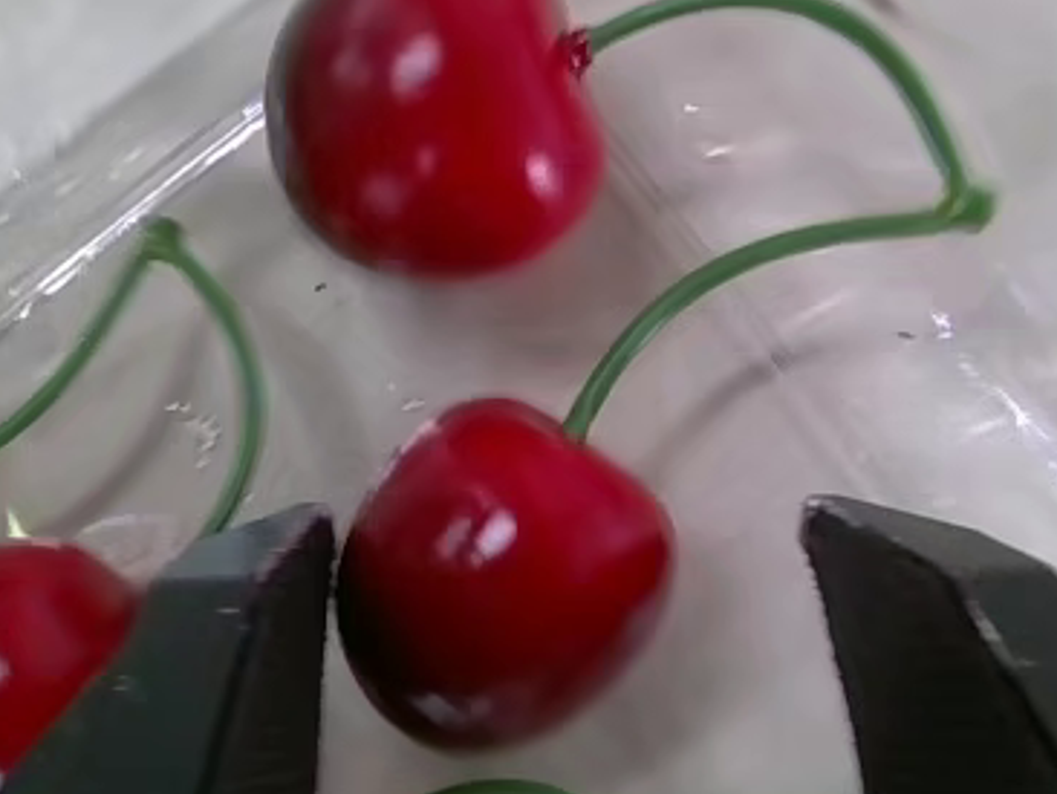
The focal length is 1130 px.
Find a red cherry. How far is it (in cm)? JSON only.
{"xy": [434, 134], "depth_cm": 9.8}
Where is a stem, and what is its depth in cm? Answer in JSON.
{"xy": [160, 249], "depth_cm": 12.3}
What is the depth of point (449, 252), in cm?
10.4
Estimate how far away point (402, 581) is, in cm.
10.2
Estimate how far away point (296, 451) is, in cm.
12.1
